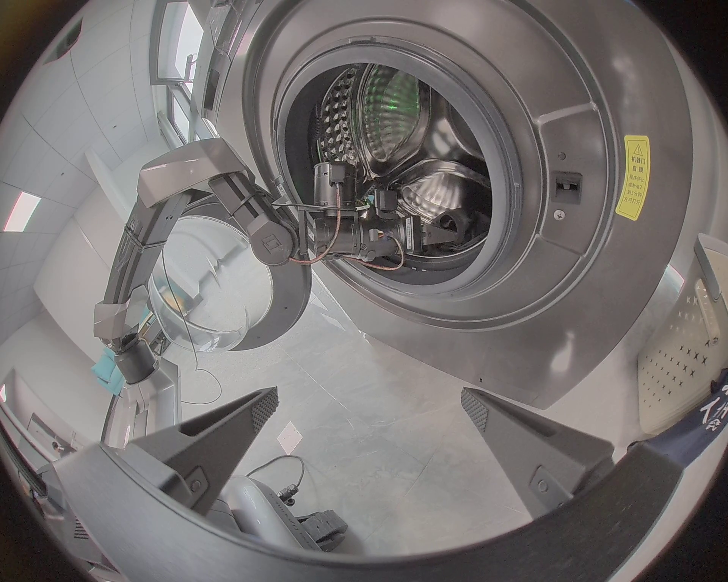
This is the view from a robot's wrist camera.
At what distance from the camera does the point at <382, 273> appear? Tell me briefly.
342 millimetres.

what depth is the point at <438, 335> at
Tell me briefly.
Around 339 millimetres.

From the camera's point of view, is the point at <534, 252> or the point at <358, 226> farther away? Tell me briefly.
Probably the point at <358, 226>.

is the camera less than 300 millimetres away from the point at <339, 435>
No.

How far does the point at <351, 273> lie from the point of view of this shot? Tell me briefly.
401 millimetres or so.

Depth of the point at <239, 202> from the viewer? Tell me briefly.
It's 199 millimetres away.

